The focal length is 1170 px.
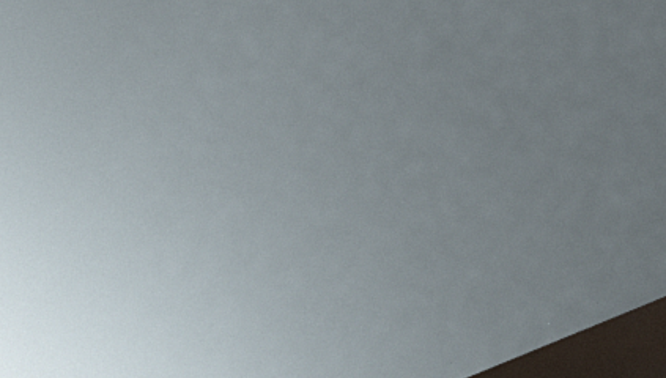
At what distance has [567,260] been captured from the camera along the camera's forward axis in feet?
0.769

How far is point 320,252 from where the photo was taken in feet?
0.762

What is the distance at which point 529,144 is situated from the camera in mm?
257

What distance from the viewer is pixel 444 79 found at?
0.271 metres
